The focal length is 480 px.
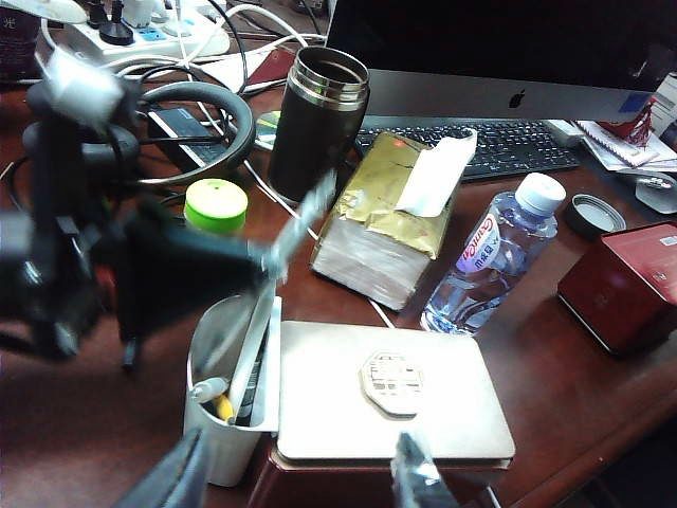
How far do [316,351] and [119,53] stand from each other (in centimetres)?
52.4

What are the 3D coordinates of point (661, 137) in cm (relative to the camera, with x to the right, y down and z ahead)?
(66.9, -24.3, 101.8)

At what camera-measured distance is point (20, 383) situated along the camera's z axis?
0.331m

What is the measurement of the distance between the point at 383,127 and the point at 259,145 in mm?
186

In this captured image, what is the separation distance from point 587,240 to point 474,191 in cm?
17.1

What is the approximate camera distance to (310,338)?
0.315 metres

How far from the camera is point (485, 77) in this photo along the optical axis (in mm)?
650

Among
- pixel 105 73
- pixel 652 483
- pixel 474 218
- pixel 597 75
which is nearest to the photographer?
pixel 105 73

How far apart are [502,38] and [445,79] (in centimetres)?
8.7

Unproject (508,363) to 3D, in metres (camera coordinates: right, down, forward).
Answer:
(0.161, 0.109, 0.475)

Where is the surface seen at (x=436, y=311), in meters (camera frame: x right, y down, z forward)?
(0.088, 0.057, 0.461)

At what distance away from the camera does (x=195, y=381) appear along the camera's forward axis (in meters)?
0.276

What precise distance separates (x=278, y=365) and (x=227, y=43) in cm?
62.7

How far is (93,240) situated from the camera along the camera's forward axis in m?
0.217

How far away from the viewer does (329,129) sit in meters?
0.488

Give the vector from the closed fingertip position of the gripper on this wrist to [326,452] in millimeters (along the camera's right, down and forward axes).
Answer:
(-1, 73, 170)

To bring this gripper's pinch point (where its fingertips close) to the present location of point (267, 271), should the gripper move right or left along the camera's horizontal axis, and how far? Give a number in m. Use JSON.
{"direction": "left", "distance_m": 0.034}

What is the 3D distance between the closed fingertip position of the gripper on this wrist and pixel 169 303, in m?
0.176

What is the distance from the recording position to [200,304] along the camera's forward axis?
0.841 feet

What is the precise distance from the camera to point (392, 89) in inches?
23.53

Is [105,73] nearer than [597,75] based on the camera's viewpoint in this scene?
Yes

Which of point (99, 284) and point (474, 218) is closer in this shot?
point (99, 284)

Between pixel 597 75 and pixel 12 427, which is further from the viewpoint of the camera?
pixel 597 75

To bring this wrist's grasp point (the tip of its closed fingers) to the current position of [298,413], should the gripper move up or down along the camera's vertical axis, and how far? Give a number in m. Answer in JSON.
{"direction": "down", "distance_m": 0.055}

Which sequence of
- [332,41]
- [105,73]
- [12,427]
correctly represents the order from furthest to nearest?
[332,41] > [12,427] > [105,73]

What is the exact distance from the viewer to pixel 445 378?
1.065 feet

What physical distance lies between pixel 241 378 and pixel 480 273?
22.3 cm
